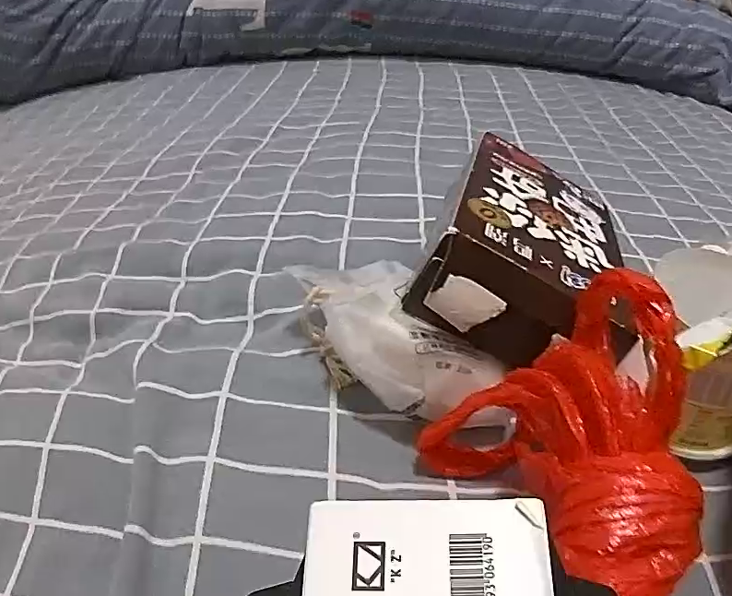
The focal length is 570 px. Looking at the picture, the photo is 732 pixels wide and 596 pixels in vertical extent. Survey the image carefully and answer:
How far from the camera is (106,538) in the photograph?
19.1cm

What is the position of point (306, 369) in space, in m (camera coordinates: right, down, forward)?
(-0.028, 0.033, 0.265)

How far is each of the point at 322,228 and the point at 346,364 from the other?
164 millimetres

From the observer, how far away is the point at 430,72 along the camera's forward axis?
76.9 cm

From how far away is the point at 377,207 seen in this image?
0.407 metres

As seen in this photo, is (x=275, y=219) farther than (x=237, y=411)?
Yes

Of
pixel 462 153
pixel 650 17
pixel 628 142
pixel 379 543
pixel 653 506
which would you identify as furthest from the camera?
pixel 650 17

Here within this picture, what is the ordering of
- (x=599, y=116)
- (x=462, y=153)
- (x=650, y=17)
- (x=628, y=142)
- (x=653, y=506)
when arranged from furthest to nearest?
(x=650, y=17) → (x=599, y=116) → (x=628, y=142) → (x=462, y=153) → (x=653, y=506)

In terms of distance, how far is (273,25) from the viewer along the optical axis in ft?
2.618

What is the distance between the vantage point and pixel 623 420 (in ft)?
0.523

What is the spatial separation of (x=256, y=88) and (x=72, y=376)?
562mm

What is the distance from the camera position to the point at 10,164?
0.570 meters

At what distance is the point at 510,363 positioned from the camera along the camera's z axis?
0.227m

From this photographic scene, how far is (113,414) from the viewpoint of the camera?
242 mm

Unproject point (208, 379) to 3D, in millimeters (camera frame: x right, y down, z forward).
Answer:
(-74, 36, 257)

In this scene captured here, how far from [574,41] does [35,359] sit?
818 millimetres

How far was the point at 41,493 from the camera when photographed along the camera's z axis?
207mm

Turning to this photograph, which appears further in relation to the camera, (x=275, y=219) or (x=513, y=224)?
(x=275, y=219)

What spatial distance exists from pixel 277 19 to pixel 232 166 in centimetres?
43.9

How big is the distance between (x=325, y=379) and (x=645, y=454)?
0.493 ft

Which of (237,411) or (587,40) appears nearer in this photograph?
(237,411)

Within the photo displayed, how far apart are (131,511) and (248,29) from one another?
0.795 meters

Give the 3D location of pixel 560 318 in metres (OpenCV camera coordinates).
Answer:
(0.076, 0.007, 0.214)
